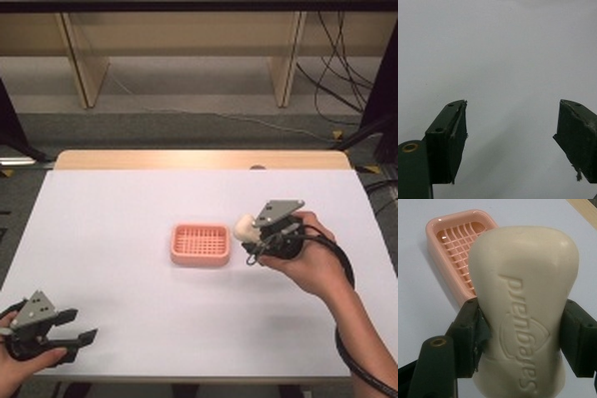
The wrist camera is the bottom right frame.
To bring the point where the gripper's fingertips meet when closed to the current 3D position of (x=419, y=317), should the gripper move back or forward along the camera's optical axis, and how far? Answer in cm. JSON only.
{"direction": "forward", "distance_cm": 8.0}

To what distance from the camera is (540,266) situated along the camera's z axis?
0.072 metres

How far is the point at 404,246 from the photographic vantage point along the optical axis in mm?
224

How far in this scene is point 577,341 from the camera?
2.87 inches

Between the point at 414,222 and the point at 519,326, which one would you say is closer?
the point at 519,326

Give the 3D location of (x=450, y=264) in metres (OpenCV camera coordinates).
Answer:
(-0.049, -0.036, 0.192)

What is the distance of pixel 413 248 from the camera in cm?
22.6

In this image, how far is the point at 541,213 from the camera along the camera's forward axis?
0.306 meters

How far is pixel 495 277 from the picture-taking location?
0.075 metres

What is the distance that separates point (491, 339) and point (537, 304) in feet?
0.086

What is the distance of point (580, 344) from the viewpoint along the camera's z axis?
0.234 ft

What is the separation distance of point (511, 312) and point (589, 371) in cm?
4.1

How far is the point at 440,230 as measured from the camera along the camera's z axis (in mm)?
220

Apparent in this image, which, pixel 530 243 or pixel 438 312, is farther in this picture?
pixel 438 312

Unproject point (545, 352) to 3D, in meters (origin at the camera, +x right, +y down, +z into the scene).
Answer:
(0.021, 0.024, 0.079)

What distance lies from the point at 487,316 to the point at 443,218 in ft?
0.590

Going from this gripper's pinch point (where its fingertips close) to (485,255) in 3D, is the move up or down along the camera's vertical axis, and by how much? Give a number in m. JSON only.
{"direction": "up", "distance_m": 0.025}

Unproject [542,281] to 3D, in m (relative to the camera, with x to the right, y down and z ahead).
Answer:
(0.019, -0.007, 0.074)

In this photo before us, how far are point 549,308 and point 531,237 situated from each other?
3.1cm

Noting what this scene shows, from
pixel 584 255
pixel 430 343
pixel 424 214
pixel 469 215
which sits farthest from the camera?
pixel 584 255

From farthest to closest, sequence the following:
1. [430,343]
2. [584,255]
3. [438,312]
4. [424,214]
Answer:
[584,255] > [424,214] > [438,312] > [430,343]

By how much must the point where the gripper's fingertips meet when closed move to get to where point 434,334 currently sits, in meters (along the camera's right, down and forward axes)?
(-0.077, 0.031, 0.076)

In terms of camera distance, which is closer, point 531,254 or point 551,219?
point 531,254

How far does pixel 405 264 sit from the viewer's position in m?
0.215

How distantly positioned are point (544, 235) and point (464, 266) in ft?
0.492

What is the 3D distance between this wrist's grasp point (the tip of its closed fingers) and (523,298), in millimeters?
37

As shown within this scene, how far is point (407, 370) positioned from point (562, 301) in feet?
0.223
